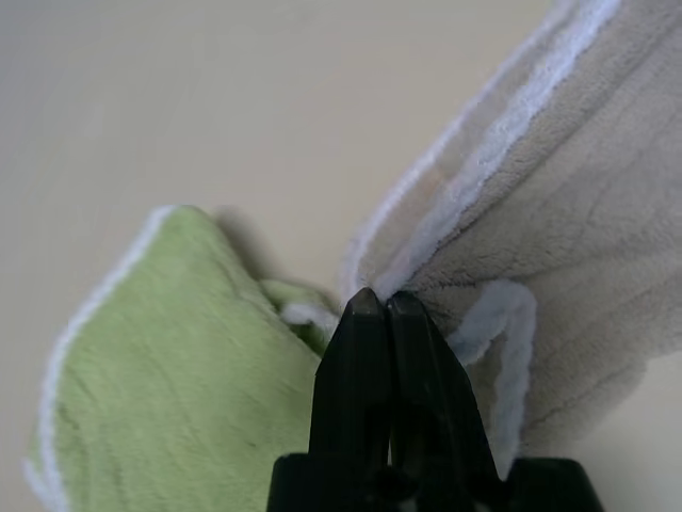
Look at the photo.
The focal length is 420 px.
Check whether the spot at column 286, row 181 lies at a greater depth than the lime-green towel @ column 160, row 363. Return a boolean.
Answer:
True
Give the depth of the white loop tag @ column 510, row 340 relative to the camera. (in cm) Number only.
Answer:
13
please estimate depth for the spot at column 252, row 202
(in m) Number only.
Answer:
0.24
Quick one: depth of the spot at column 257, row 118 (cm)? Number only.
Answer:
25
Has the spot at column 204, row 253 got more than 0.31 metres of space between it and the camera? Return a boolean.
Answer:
False
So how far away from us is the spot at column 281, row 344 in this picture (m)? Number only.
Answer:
0.14
